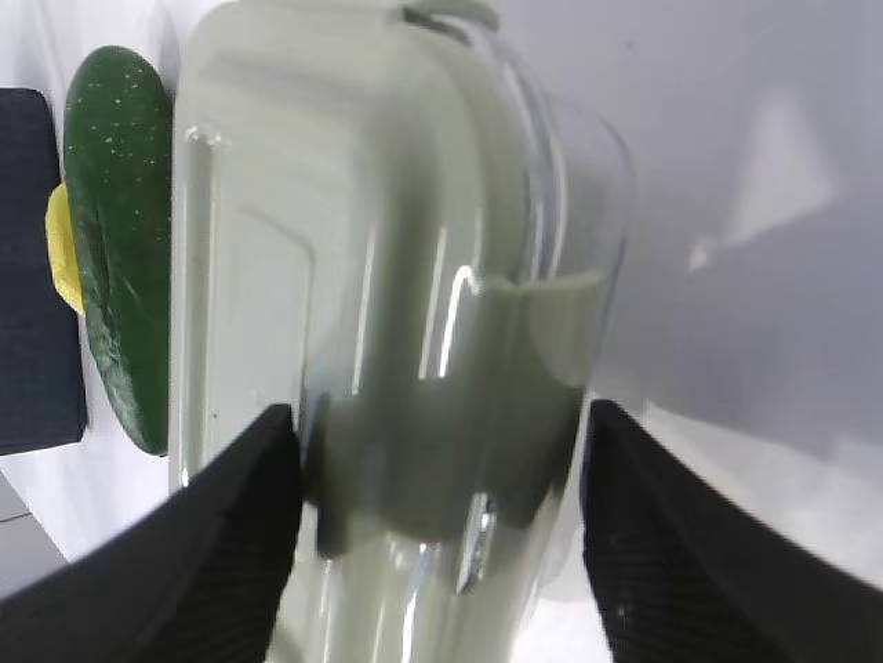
**Question:** Exercise: find the lateral displacement from the fingertips to the lunch box at (402,305). Use centimetres.
**Answer:** Left: 0.5 cm

**Question:** In the end effector frame, what up/down move lines me up with the lunch box at (402,305) in centimetres?
**Answer:** Up: 3.4 cm

**Question:** How far from the camera would you say the lunch box at (402,305) is in centimetres?
**Answer:** Approx. 9.5 cm

